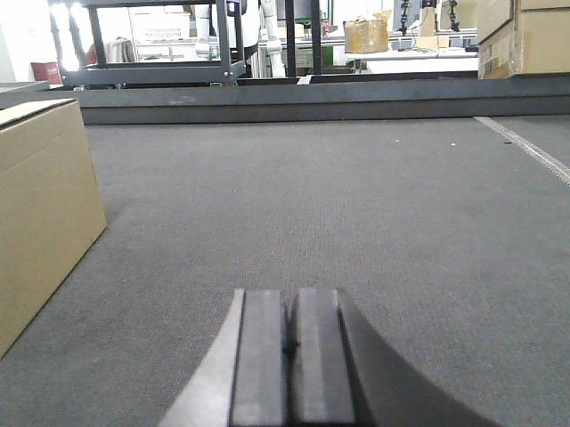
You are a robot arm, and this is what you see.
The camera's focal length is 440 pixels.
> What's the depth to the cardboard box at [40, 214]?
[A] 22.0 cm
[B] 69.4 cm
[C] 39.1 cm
[C] 39.1 cm
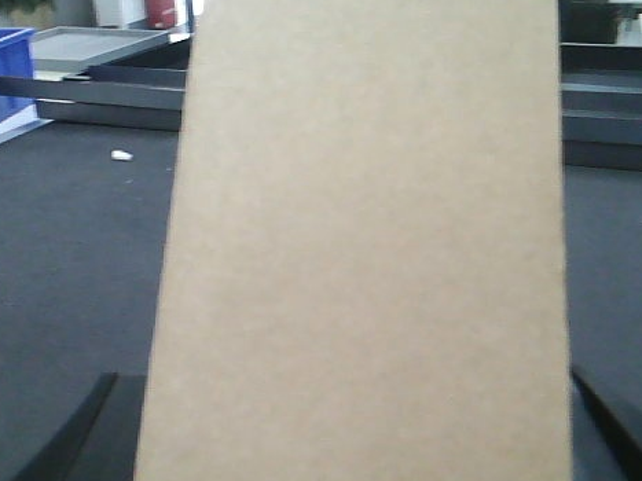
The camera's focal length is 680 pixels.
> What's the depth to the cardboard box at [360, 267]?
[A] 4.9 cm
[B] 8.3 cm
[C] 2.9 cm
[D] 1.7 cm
[B] 8.3 cm
